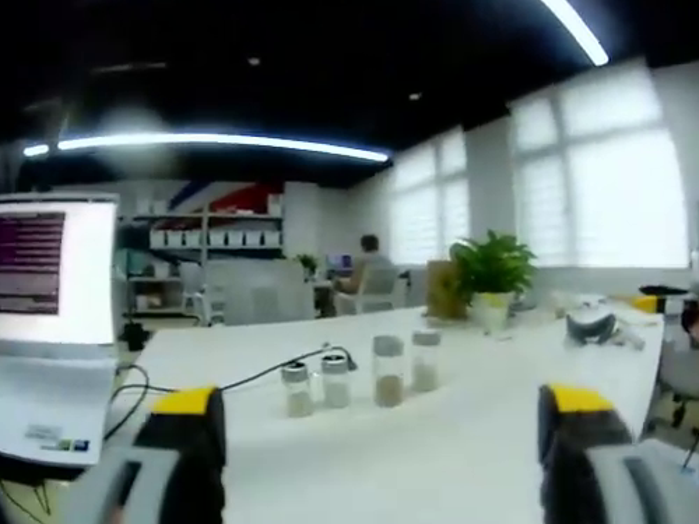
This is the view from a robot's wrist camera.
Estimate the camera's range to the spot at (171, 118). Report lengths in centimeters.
Around 287.0 centimeters.
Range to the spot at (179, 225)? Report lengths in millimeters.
About 4566 millimeters.
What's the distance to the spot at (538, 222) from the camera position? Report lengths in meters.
That's 2.301 meters.
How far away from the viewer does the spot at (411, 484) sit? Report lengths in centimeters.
26.2 centimeters, roughly.
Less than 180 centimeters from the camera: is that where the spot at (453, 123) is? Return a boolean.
False
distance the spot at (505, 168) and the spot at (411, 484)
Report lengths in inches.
Around 121.4 inches.
